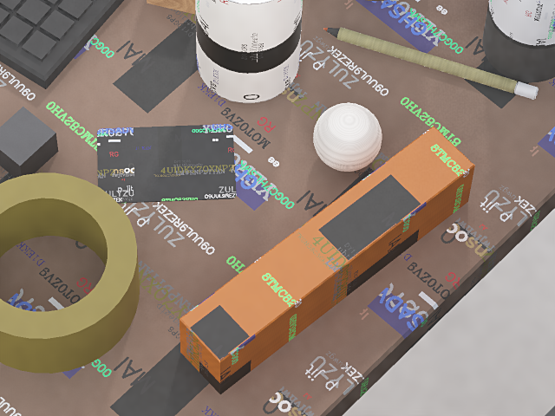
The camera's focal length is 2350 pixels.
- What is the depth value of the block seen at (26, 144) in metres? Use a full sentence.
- Relative to the camera, the block seen at (26, 144) sits at a depth of 1.46 m.
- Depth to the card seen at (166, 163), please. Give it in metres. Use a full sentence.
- In this image, the depth of the card seen at (166, 163) is roughly 1.48 m.
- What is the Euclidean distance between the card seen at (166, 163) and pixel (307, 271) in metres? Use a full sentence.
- The segment joining the card seen at (166, 163) and pixel (307, 271) has a length of 0.14 m.
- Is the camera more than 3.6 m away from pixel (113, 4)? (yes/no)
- No
